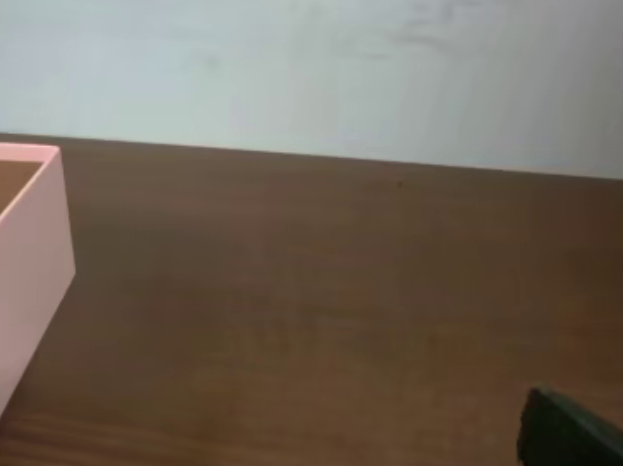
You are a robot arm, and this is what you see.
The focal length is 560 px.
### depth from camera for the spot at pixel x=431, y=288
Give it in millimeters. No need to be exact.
435 mm

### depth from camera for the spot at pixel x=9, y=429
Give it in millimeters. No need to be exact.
274 mm

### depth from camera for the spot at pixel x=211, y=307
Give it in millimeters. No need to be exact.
382 mm

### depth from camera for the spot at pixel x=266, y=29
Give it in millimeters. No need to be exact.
562 mm

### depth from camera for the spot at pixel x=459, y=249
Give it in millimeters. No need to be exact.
491 mm

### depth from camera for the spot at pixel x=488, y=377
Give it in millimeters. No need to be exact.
362 mm

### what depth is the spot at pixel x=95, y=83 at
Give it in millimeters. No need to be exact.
581 mm

